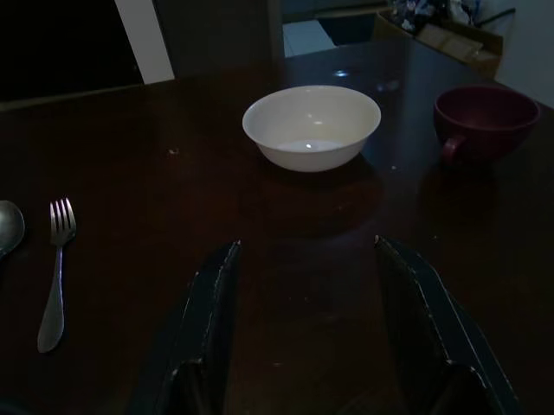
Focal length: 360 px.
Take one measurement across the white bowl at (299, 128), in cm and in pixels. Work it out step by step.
Physical span ≈ 13.9 cm
Edge pixels: (243, 128), (376, 128)
Span in pixels = 376 − 243 = 133 px
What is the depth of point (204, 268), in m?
0.087
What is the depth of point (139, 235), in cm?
33.8
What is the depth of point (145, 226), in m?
0.347
